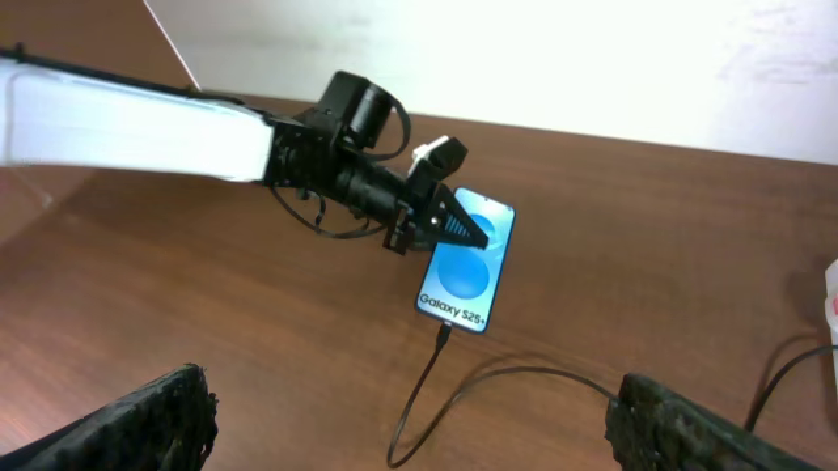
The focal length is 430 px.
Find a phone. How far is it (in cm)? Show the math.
Location: (455, 298)
Edge pixels: (435, 248), (501, 271)
Size in pixels = √((501 − 435)² + (271 − 248)²) = 70 px
Real size ≈ 7.3 cm
Distance = focal length × real size ÷ size in pixels = 430 × 7.3 ÷ 70 = 44.8 cm
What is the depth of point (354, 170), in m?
0.433
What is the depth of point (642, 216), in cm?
56.6
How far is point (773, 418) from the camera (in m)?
0.388
